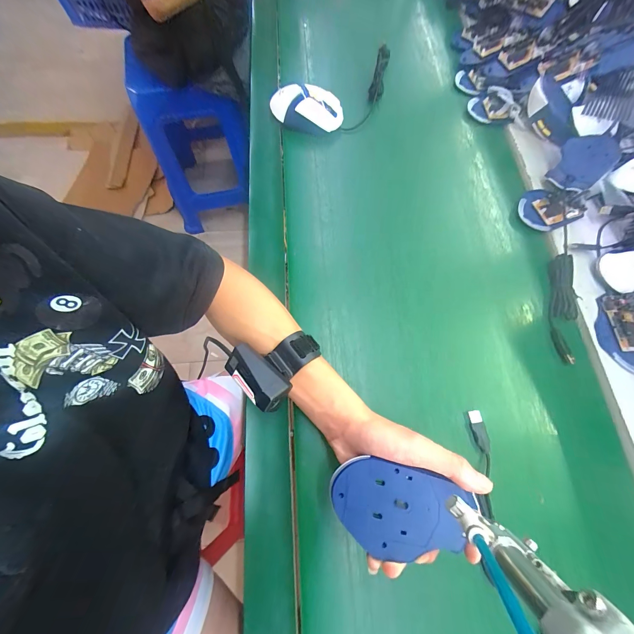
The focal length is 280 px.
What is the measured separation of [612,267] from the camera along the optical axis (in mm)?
399

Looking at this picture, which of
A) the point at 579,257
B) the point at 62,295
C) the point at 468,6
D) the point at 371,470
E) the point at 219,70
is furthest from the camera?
the point at 219,70

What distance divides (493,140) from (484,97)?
0.109m

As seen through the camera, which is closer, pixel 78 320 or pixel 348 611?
pixel 78 320

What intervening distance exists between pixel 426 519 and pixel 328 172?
1.582ft

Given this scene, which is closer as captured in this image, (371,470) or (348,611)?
(371,470)

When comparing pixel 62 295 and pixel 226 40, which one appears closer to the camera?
pixel 62 295

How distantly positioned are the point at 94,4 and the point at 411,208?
171.1cm

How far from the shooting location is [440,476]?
22.9cm

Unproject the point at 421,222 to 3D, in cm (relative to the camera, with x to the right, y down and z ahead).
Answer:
(16.6, -15.0, 43.7)

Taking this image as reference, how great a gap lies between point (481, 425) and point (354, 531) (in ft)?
0.656

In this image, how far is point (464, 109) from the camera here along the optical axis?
21.21 inches

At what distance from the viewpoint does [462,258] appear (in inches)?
16.18

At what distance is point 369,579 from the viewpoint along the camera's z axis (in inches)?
11.64

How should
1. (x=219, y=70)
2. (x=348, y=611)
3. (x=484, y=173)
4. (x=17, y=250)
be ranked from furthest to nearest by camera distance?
(x=219, y=70) > (x=484, y=173) > (x=348, y=611) > (x=17, y=250)

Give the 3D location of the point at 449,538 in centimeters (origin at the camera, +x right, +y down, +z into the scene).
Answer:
(10.6, 17.7, 22.1)

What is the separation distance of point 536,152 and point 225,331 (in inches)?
24.94

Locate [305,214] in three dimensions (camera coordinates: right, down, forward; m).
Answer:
(-0.019, -0.164, 0.440)

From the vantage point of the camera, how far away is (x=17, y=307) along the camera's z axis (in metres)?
0.181

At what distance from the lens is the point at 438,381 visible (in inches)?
14.39

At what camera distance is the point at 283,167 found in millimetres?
486

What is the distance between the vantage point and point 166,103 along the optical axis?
3.063 ft

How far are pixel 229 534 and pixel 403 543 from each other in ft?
2.386
